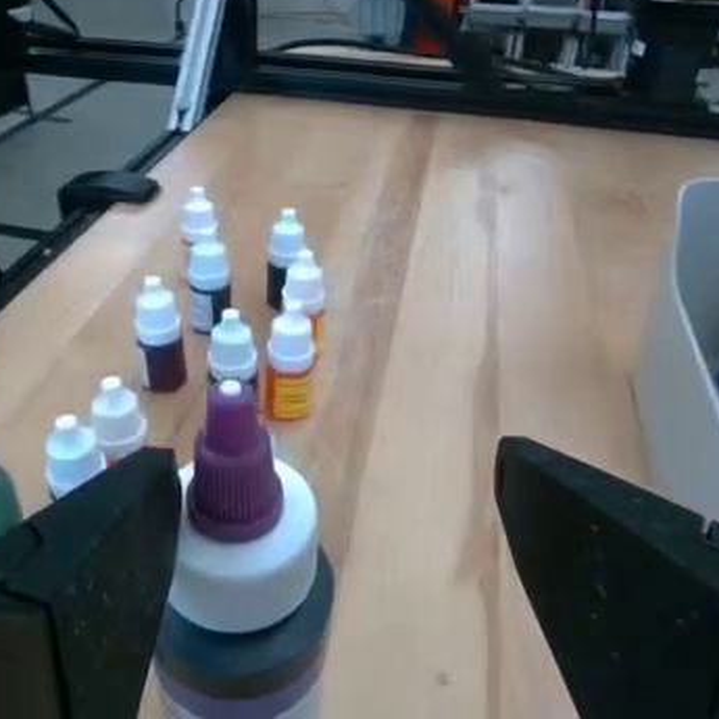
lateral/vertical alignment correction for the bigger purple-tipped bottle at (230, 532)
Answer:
left by 18 millimeters / down by 9 millimeters
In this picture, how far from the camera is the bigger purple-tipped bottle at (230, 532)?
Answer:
107 millimeters
